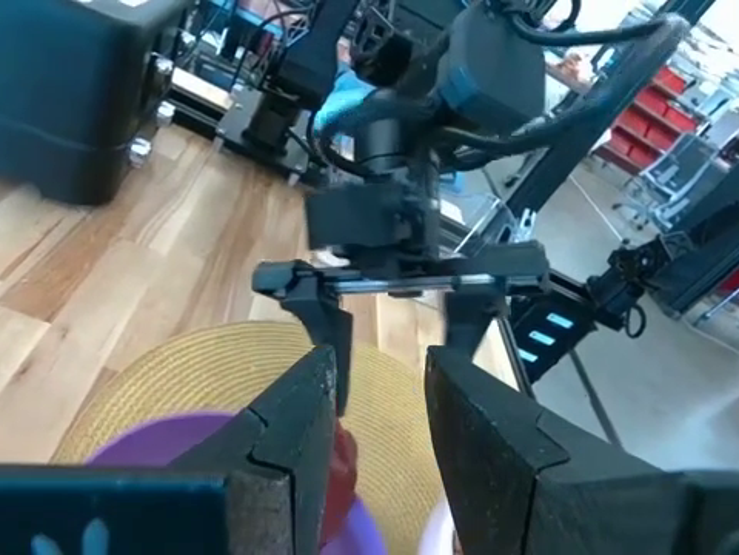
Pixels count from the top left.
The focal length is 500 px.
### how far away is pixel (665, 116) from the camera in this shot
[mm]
Close to 5265 millimetres.

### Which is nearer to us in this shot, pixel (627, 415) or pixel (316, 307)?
Pixel (316, 307) is closer.

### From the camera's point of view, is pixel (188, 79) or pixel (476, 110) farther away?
Pixel (188, 79), by depth.

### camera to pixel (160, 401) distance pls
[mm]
Estimated at 338 millimetres.

